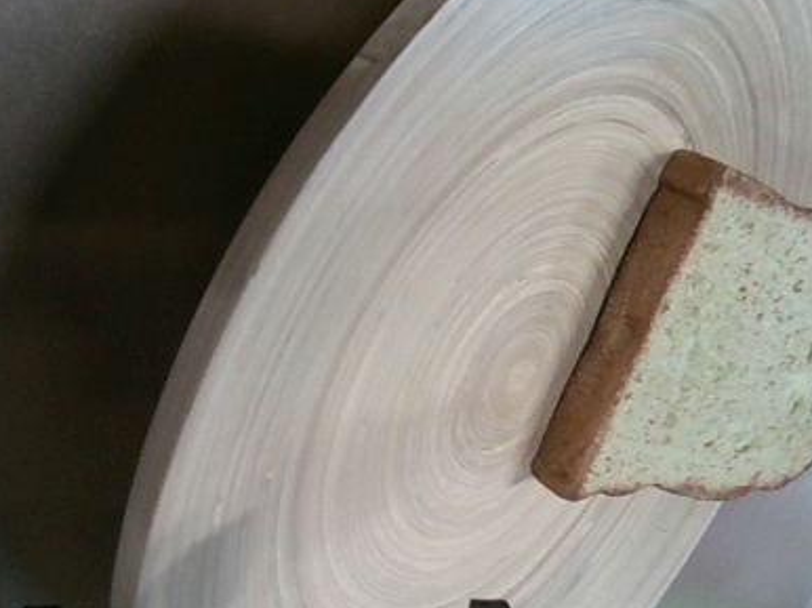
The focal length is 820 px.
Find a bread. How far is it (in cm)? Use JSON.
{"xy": [737, 333], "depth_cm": 27.0}
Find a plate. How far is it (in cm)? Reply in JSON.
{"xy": [375, 442], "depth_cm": 21.0}
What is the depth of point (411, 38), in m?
0.12
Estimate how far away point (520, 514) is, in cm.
28.8
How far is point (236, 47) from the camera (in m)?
0.15
